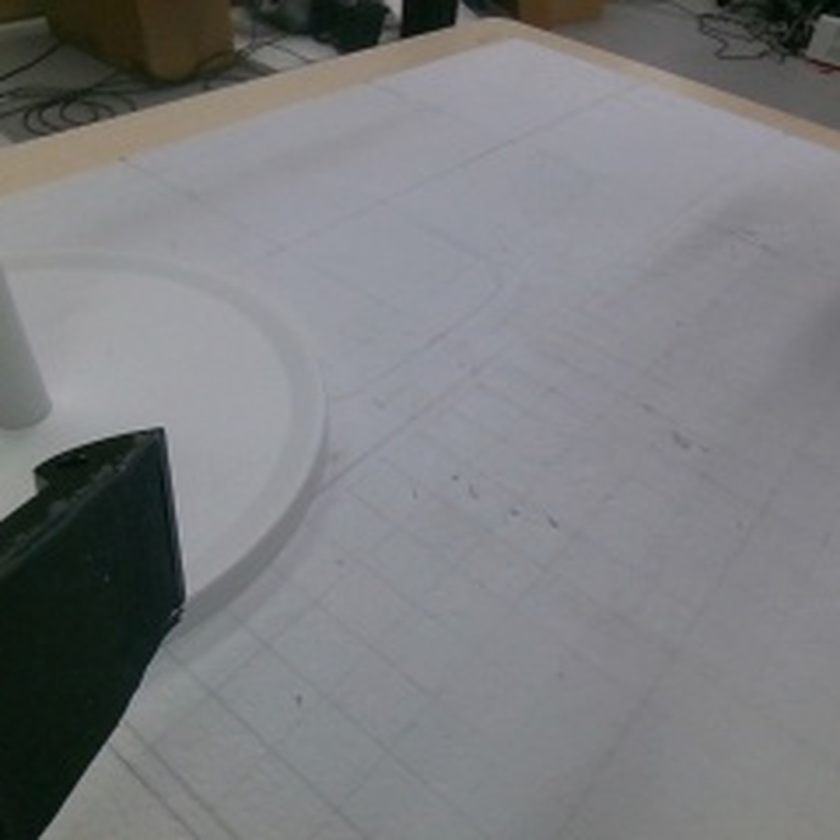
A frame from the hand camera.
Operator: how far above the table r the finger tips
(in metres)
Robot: The drop is 0.121 meters.
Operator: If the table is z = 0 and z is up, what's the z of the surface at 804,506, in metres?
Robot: It's 0.000 meters up.
